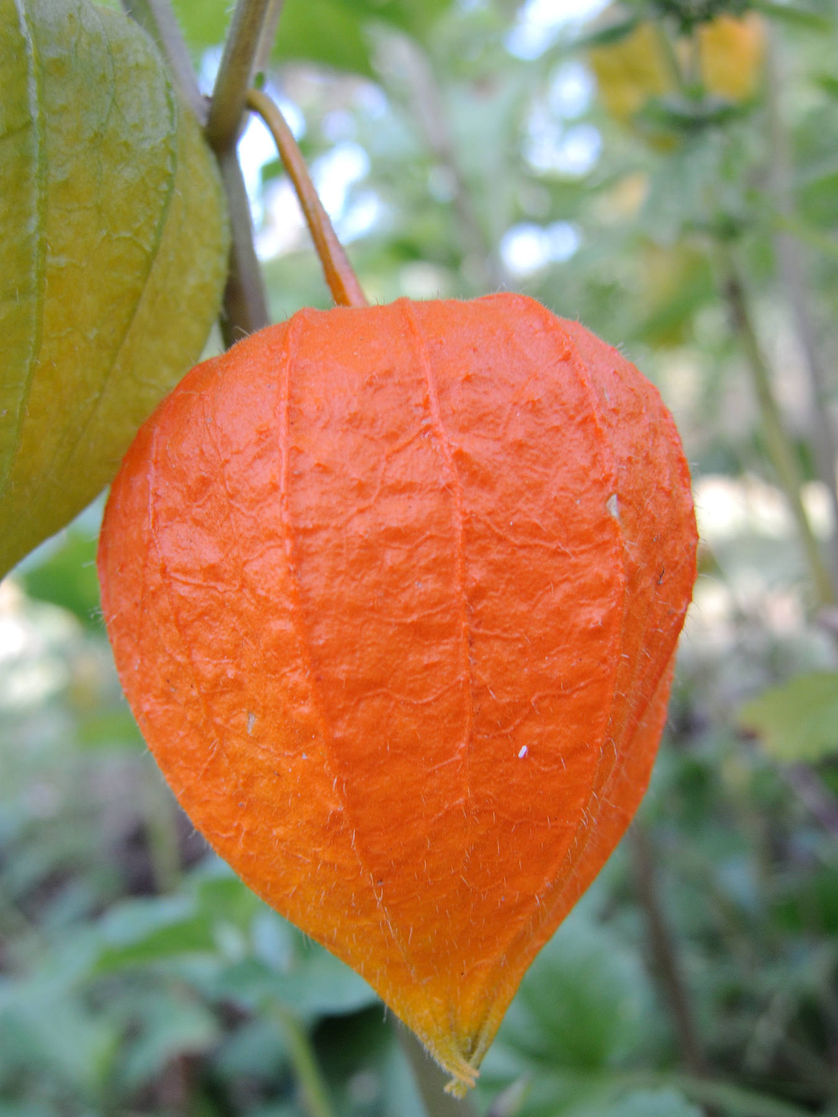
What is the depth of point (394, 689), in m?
0.076
